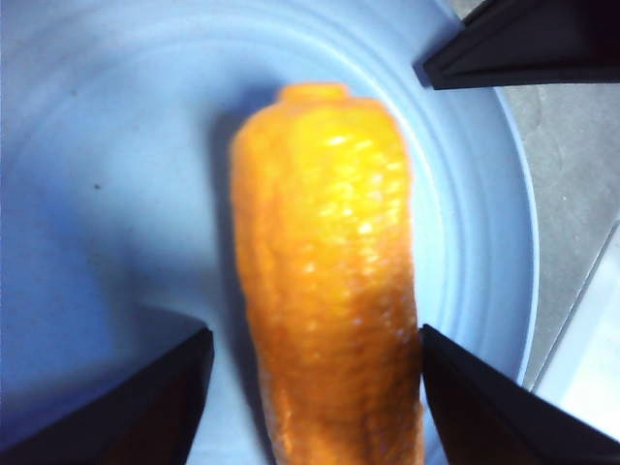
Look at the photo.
Distance from the fingertips to the plate @ (116, 146): 0.083 m.
In the wrist camera view, aligning the jaws with the corn @ (329, 290) takes a move of 0.002 m right and 0.022 m up.
The estimated depth of the corn @ (329, 290) from the camera is 0.104 m.
